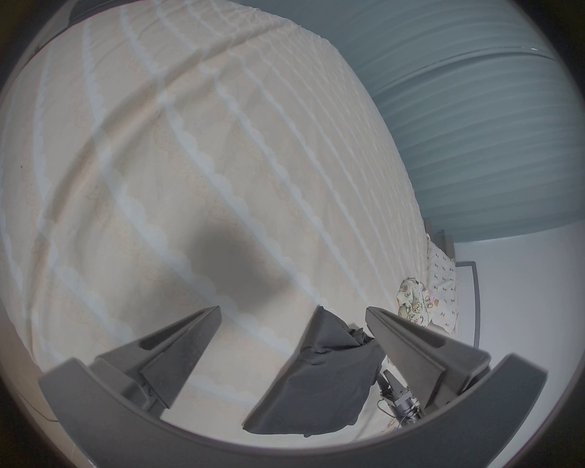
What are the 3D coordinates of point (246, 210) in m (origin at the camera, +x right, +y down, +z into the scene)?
(-0.047, -0.024, 0.160)

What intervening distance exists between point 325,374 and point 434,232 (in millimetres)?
1946

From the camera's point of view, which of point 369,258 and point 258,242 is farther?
point 369,258

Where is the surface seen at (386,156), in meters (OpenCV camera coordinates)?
(0.405, -0.332, 0.572)

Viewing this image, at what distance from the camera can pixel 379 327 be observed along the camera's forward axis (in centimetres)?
7.4

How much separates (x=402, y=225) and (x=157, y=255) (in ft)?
2.337

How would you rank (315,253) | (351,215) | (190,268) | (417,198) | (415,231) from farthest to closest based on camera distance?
1. (417,198)
2. (415,231)
3. (351,215)
4. (315,253)
5. (190,268)

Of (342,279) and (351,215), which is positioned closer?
(342,279)

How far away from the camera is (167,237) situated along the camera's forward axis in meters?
0.110

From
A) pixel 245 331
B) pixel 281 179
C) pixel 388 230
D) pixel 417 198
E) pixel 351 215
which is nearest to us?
pixel 245 331

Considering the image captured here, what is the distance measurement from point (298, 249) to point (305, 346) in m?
0.127

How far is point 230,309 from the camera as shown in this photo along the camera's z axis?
13.6cm

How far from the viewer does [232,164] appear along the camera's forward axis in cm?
15.4

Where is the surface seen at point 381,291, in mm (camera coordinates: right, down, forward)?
(229, 145, 356)

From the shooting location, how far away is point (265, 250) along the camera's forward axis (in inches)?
6.66

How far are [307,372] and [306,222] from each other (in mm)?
202

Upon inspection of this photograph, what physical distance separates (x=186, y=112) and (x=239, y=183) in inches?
3.98

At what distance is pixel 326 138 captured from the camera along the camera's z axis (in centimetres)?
27.7

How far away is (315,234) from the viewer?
0.221 meters

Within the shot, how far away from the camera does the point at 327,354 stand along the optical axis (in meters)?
0.188

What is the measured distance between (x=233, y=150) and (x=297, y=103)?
0.599ft

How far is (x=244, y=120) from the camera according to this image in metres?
0.167
